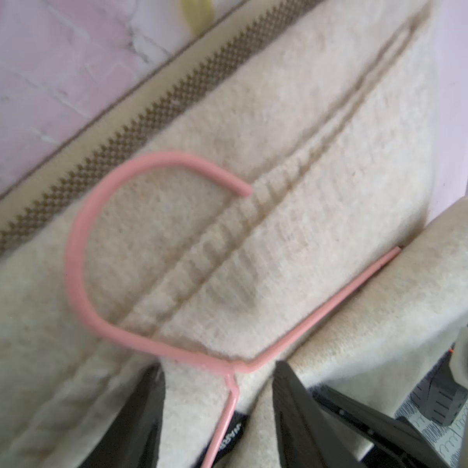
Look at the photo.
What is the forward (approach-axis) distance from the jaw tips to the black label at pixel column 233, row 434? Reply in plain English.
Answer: Roughly 11 mm.
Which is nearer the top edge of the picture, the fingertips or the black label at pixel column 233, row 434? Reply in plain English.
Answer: The fingertips are closer to the top edge than the black label at pixel column 233, row 434.
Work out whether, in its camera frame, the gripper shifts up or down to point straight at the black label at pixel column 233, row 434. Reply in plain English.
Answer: Down.
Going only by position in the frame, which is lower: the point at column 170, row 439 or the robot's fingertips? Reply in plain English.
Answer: The point at column 170, row 439 is lower in the frame.
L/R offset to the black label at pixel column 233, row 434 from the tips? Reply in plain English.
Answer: Should be 7 mm to the right.
